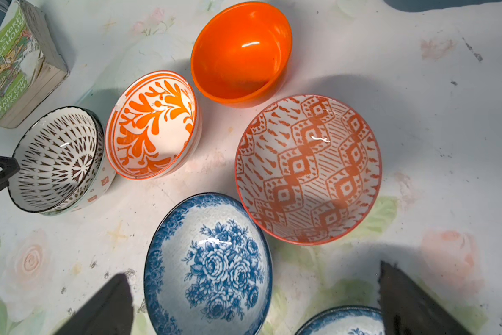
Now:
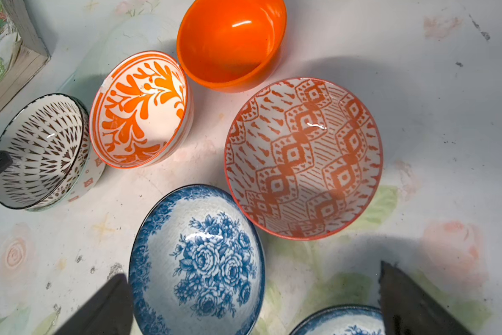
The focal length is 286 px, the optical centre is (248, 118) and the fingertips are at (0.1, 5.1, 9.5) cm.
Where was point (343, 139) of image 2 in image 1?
[346, 152]
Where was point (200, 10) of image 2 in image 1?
[212, 31]
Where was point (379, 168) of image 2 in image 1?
[378, 179]
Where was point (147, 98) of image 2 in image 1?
[157, 114]
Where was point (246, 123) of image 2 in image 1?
[255, 136]
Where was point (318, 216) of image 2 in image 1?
[322, 224]
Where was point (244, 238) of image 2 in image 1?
[252, 244]
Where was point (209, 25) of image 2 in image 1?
[220, 45]
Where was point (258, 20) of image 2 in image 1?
[266, 41]
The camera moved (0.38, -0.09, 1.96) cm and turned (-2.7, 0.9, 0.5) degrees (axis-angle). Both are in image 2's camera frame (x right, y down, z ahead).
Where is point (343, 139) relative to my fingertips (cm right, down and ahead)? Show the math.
In image 1: (346, 152)
Lens distortion: small
With the camera's turn undone = (346, 152) rotated by (2.7, -0.9, -0.5) degrees = (341, 137)
Disparity in x = 341 − 343 = -2 px, too small to triangulate
Estimated depth ≈ 24.5 cm
Right of the camera = (x − centre x) × depth ÷ focal length = (343 − 248) × 24.5 ÷ 286 = 8.1 cm
Down from the camera = (y − centre y) × depth ÷ focal length = (139 − 118) × 24.5 ÷ 286 = 1.8 cm
From the fingertips = (right, down, depth) − fingertips = (8.1, 1.8, 24.5) − (0.1, 5.1, 9.5) = (8.0, -3.3, 15.0) cm
Between the fingers? no
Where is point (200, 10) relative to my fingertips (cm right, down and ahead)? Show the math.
In image 1: (212, 31)
Lens distortion: small
With the camera's turn undone = (212, 31) rotated by (2.7, -0.9, -0.5) degrees = (206, 16)
Disparity in x = 206 − 200 = 6 px, too small to triangulate
Estimated depth ≈ 29.7 cm
Right of the camera ≈ -4.9 cm
Down from the camera ≈ -10.5 cm
From the fingertips = (right, down, depth) − fingertips = (-4.9, -10.5, 29.7) − (0.1, 5.1, 9.5) = (-5.0, -15.6, 20.2) cm
Between the fingers? no
